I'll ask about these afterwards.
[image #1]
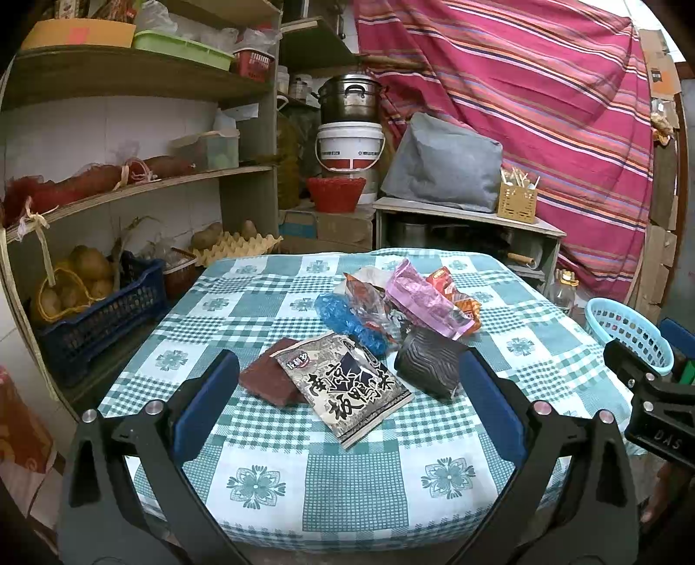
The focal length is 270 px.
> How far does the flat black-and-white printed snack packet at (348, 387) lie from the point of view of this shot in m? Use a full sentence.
The estimated depth of the flat black-and-white printed snack packet at (348, 387) from the camera is 0.239 meters.
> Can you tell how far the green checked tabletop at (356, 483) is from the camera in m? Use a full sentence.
Looking through the camera, the green checked tabletop at (356, 483) is about 0.168 meters away.
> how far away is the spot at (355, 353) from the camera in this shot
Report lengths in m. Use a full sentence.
The spot at (355, 353) appears at a camera distance of 0.282 meters.
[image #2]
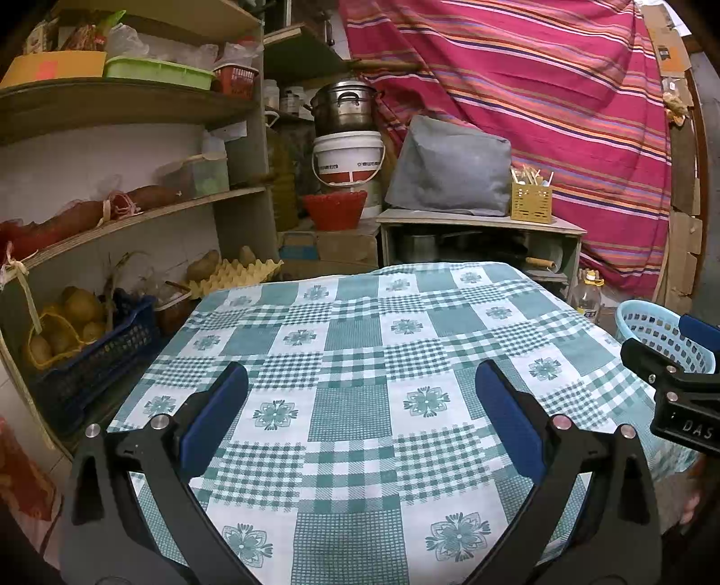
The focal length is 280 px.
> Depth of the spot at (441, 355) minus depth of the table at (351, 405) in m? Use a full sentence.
Subtracting the depth of the table at (351, 405) from that of the spot at (441, 355) gives 0.064 meters.
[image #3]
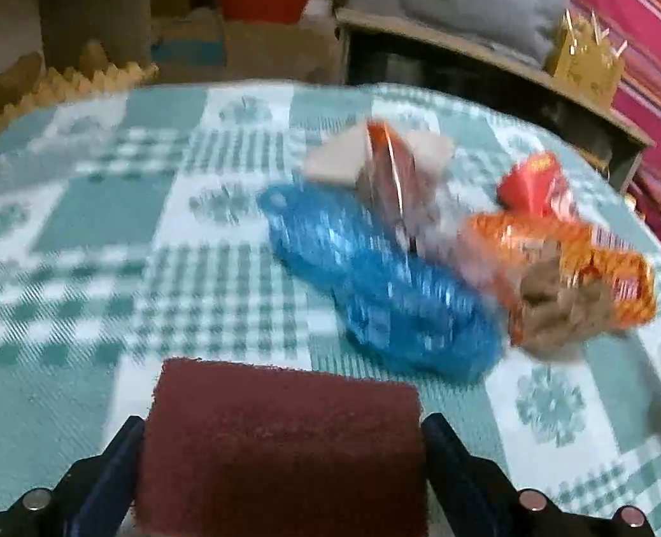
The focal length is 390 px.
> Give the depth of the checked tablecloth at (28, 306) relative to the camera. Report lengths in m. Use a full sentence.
Relative to the camera, the checked tablecloth at (28, 306) sits at a depth of 0.149 meters.
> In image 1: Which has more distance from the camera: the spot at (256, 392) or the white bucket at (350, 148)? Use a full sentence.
Comparing the spot at (256, 392) and the white bucket at (350, 148), the more distant object is the white bucket at (350, 148).
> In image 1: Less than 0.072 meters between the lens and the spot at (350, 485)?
no
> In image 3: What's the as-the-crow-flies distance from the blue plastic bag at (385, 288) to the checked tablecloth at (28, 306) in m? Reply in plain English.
Straight-line distance, the blue plastic bag at (385, 288) to the checked tablecloth at (28, 306): 0.167 meters.
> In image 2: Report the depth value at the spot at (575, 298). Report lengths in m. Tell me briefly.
The depth of the spot at (575, 298) is 1.000 meters.
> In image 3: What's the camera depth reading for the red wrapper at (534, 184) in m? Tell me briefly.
The red wrapper at (534, 184) sits 0.262 meters from the camera.
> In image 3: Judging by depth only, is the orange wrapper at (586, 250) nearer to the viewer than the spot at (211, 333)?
no
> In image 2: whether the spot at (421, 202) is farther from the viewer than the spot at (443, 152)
yes
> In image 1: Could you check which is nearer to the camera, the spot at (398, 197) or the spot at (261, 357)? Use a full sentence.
The spot at (398, 197) and the spot at (261, 357) differ in depth, and the closer of them is the spot at (261, 357).
